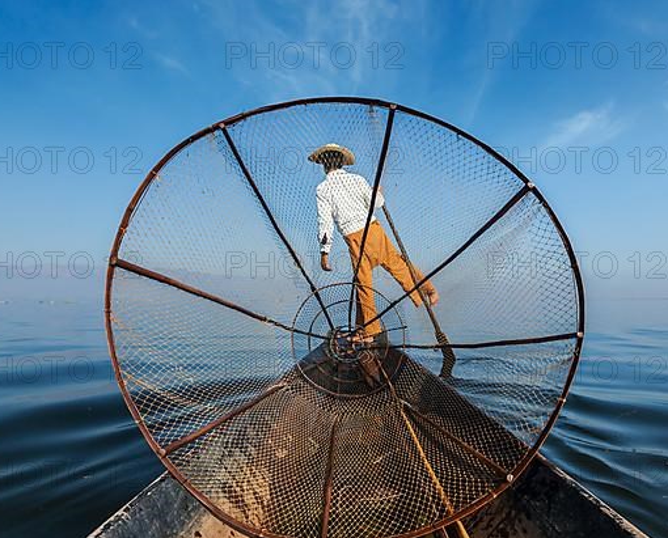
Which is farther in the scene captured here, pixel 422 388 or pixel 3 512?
pixel 422 388

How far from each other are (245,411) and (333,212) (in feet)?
6.98

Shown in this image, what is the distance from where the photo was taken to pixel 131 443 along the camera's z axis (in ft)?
13.6

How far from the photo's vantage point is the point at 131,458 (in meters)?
3.81

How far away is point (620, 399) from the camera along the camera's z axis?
18.3 feet

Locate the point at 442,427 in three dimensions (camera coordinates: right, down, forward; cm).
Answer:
(87, 126, 315)

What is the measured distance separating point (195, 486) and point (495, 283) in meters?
2.66

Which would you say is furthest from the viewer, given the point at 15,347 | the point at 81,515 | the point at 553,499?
the point at 15,347

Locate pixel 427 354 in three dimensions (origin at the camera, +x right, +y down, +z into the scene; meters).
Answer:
(1.14, 1.02, 4.73)

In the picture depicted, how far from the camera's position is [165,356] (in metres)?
2.89

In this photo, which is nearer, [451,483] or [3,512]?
[451,483]

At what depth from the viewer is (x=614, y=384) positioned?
21.2 feet

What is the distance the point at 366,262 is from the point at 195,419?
2.18m

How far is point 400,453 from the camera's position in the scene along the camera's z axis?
3000mm

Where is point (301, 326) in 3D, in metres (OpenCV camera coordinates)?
(-0.35, 0.64, 4.45)

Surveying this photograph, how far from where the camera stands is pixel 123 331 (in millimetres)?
2418

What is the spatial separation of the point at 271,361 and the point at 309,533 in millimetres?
2055

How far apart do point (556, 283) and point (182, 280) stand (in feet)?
8.79

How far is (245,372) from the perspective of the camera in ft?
12.9

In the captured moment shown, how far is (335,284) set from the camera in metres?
4.01

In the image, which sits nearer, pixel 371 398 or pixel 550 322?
pixel 550 322

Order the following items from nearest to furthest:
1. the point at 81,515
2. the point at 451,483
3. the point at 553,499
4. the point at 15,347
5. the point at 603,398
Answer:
1. the point at 553,499
2. the point at 451,483
3. the point at 81,515
4. the point at 603,398
5. the point at 15,347

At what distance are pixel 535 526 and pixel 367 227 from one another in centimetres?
260
